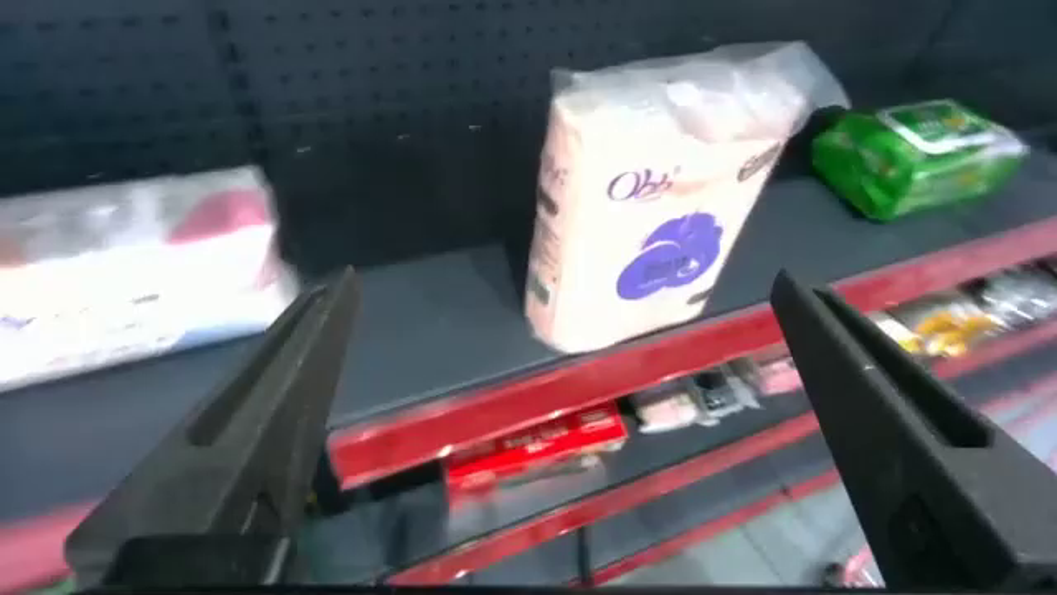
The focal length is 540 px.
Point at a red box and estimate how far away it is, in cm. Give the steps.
Position in the image: (585, 432)
Edges: (448, 482), (622, 424)
Size in pixels = √((622 − 448)² + (482 − 424)²) = 183 px
Physical size ≈ 23.7 cm
Depth = focal length × physical size ÷ size in pixels = 540 × 23.7 ÷ 183 = 69.9 cm
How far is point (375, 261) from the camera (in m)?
0.45
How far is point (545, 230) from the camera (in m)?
0.35
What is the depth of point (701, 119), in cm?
28.8
